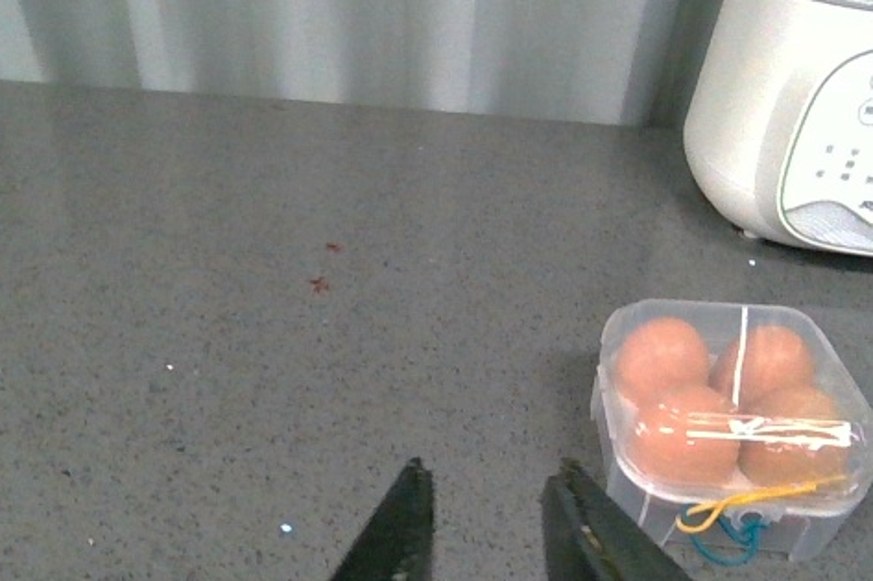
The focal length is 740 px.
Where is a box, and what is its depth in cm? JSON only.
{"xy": [731, 403], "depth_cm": 29.0}
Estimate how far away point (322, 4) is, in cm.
67.9
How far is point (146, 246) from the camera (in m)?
0.477
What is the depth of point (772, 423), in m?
0.273
